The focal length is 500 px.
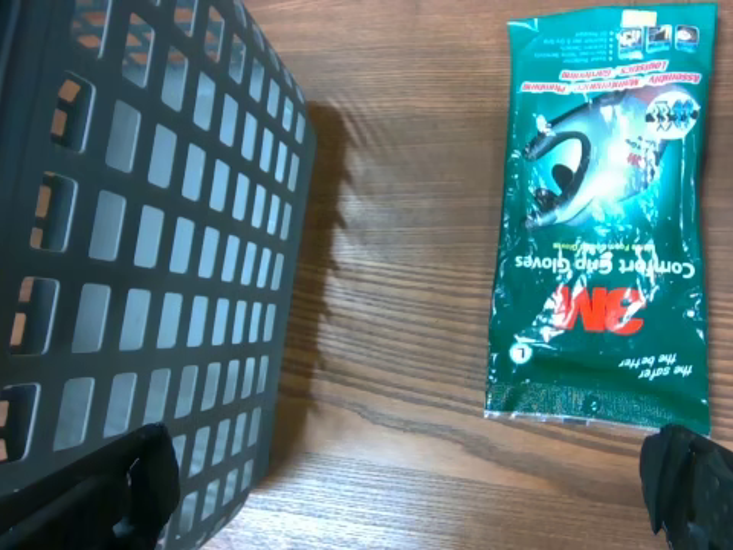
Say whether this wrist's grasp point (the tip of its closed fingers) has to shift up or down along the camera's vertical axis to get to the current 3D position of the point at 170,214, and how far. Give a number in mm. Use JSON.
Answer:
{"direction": "up", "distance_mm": 62}

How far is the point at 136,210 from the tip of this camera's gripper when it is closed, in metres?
0.172

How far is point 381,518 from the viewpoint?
1.208ft

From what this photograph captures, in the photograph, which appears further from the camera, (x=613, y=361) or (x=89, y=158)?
(x=613, y=361)

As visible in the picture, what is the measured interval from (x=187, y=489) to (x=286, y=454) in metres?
0.129

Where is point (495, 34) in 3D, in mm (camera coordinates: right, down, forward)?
(102, -190, 382)

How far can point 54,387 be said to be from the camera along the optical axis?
7.31 inches

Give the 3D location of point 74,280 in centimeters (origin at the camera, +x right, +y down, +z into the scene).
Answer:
(-10.5, 0.2, 18.9)

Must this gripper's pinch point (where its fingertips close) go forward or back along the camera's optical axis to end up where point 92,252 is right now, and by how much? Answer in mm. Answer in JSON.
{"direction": "forward", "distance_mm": 102}

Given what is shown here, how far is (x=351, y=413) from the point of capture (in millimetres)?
385

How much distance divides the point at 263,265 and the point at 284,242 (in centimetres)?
3.7

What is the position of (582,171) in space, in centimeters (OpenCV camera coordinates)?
(15.0, -7.1, 33.0)

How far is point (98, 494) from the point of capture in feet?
0.253

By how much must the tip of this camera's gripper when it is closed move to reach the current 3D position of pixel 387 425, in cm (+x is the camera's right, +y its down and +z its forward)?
(0.7, 8.0, 28.0)

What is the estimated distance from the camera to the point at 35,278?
178mm

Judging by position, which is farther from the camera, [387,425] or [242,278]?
[387,425]

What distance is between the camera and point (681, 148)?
0.305 m

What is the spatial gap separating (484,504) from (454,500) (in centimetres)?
2.2

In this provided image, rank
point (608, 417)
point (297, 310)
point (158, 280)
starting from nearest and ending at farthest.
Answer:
point (158, 280), point (608, 417), point (297, 310)

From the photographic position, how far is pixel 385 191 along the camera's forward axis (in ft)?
1.303

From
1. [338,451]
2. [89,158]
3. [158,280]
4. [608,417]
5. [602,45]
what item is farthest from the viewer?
[338,451]

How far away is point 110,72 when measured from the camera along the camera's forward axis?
0.195 meters

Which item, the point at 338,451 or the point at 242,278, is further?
the point at 338,451

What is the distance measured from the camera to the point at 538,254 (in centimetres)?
33.6

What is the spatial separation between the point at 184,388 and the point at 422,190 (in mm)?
222

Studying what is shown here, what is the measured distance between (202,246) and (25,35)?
0.402 ft

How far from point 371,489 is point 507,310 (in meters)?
0.169
